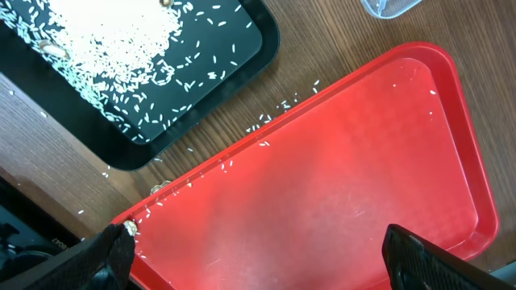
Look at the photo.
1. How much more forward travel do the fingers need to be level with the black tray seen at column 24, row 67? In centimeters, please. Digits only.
15.1
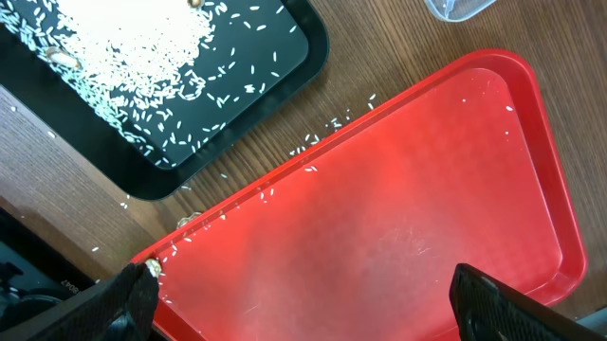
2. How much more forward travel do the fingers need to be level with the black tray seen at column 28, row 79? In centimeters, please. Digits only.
15.3
